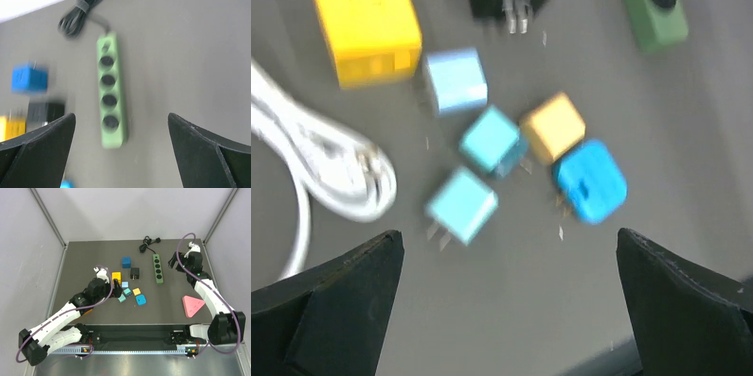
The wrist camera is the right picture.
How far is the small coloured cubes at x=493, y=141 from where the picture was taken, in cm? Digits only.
30.0
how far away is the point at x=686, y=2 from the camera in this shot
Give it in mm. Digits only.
428
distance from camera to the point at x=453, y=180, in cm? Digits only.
28.9
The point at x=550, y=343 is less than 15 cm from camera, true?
no
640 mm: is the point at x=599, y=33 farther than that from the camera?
no
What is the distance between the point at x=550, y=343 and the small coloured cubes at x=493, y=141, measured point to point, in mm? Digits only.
186
